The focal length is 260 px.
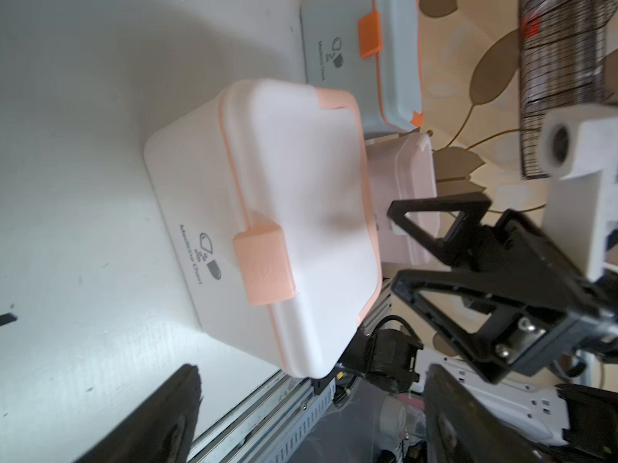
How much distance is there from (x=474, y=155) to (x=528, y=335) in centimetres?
58.7

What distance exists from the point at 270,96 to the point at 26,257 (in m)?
0.197

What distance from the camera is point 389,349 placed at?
43.8cm

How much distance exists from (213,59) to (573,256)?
1.200ft

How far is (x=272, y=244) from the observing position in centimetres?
16.7

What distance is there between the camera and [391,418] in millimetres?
679

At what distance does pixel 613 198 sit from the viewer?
14.1 cm

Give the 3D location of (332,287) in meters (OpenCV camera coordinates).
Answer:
(0.019, 0.043, 0.210)

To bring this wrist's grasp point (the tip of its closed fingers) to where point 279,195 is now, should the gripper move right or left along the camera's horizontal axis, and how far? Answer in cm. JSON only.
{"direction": "left", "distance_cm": 2.0}

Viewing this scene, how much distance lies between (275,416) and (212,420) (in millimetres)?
109

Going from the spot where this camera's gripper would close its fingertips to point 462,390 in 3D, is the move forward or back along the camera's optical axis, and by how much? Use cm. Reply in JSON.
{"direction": "back", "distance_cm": 1.8}

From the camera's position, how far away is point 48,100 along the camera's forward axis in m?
0.189

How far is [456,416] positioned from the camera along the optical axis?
0.074 meters

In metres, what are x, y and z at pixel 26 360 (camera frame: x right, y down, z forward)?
(-0.194, 0.083, 0.180)

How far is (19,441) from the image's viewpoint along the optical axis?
0.177 metres

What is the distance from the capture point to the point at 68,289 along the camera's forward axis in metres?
0.198

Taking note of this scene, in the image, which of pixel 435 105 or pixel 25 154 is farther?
pixel 435 105

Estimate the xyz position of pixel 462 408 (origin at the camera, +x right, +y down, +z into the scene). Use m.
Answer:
(0.043, 0.046, 0.072)

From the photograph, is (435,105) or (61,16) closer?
(61,16)

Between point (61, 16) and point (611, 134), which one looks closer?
point (611, 134)

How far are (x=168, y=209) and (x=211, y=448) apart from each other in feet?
0.832

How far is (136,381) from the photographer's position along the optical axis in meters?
0.233

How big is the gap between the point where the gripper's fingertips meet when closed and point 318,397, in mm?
418

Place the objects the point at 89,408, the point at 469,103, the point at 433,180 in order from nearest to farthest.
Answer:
1. the point at 89,408
2. the point at 433,180
3. the point at 469,103

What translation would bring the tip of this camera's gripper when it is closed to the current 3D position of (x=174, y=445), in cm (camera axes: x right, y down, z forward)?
(-4.3, 1.2, -1.5)

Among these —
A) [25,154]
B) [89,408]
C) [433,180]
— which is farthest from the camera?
[433,180]

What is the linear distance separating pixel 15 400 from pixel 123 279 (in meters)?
0.091
